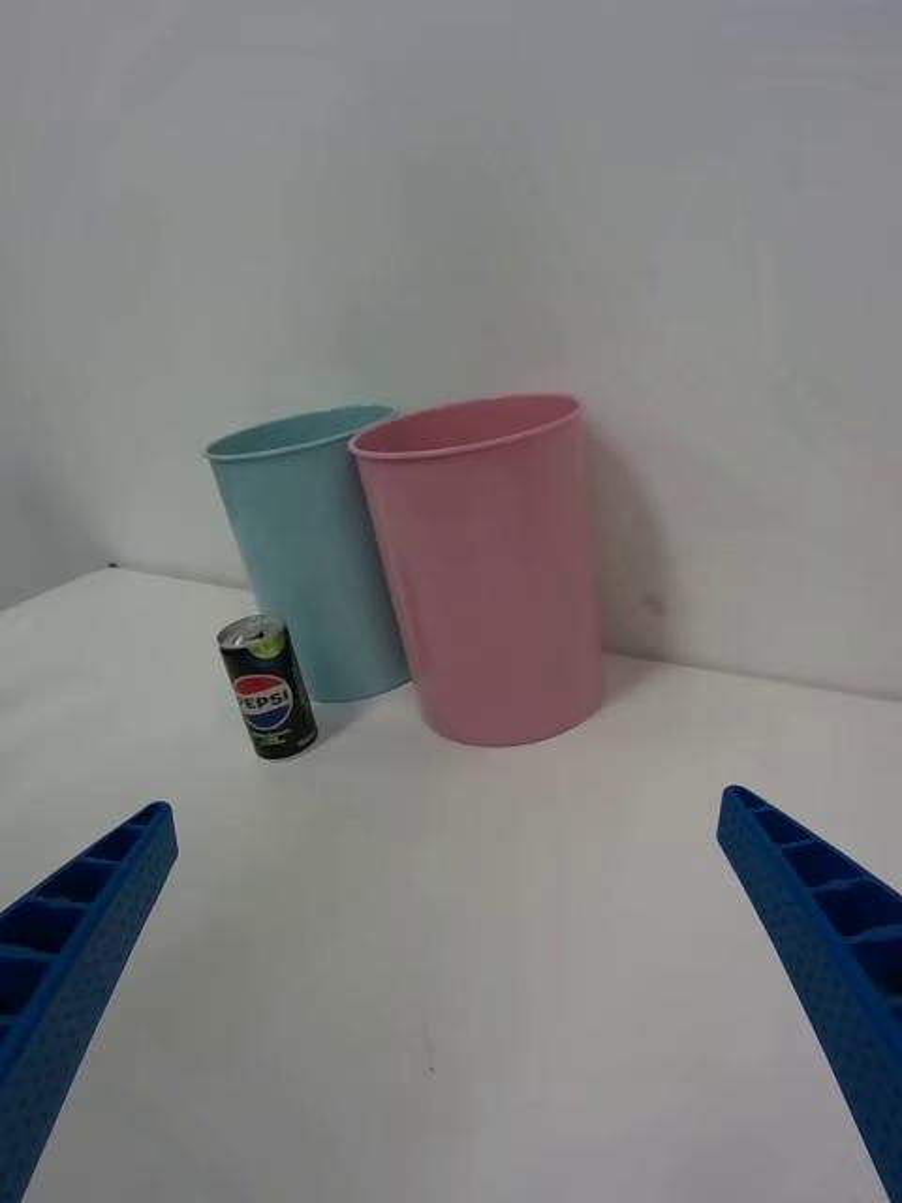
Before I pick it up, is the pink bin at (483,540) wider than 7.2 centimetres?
yes
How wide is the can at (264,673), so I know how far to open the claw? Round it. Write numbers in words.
five centimetres
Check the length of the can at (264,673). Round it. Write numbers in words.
eleven centimetres
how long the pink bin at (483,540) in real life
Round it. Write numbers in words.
twenty-six centimetres
